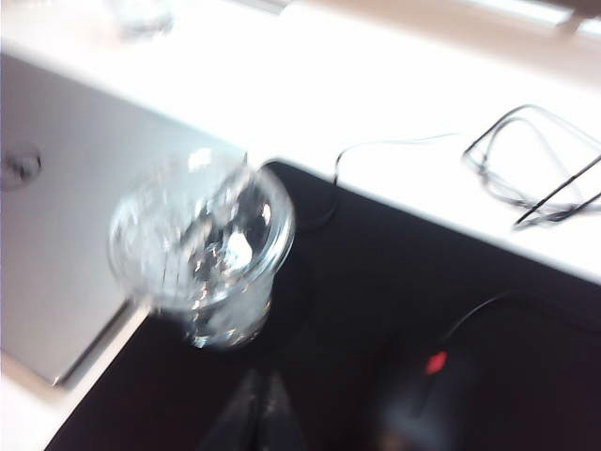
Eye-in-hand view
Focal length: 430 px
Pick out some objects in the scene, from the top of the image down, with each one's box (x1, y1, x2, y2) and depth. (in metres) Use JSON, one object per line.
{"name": "silver laptop", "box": [1, 54, 240, 384], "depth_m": 0.376}
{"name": "black cable", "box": [463, 104, 601, 226], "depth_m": 0.383}
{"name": "black cable", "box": [297, 133, 457, 233], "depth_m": 0.350}
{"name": "clear glass", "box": [109, 148, 294, 347], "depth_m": 0.215}
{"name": "black mouse pad", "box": [47, 163, 601, 451], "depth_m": 0.315}
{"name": "black cable", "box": [439, 290, 601, 349], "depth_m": 0.308}
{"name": "black computer mouse", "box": [369, 349, 481, 451], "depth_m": 0.248}

